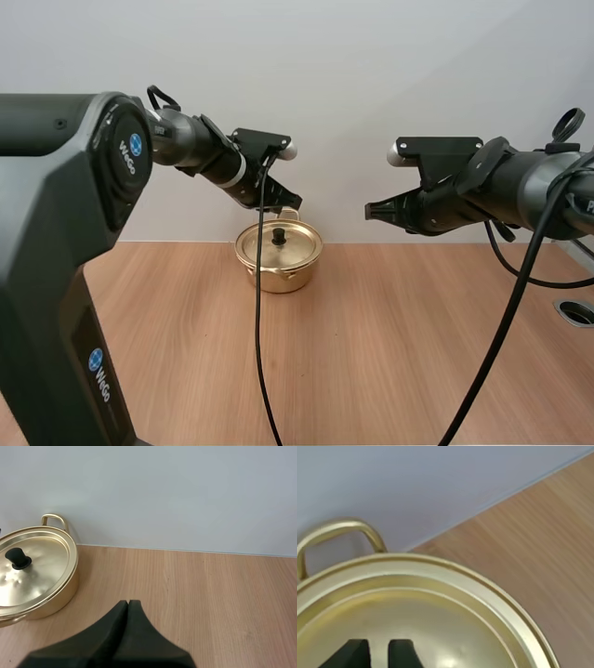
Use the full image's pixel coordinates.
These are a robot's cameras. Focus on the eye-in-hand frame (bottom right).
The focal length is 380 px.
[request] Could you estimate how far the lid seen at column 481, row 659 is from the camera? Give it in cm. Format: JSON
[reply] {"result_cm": 19.9}
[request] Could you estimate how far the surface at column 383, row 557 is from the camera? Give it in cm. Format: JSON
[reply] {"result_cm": 21.7}
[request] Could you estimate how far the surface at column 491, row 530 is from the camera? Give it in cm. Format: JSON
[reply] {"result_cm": 32.8}
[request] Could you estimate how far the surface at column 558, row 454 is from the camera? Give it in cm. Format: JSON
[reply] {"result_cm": 34.4}
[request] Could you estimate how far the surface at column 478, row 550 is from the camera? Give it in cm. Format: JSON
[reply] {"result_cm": 31.7}
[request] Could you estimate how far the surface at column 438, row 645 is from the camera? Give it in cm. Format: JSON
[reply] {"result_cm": 20.0}
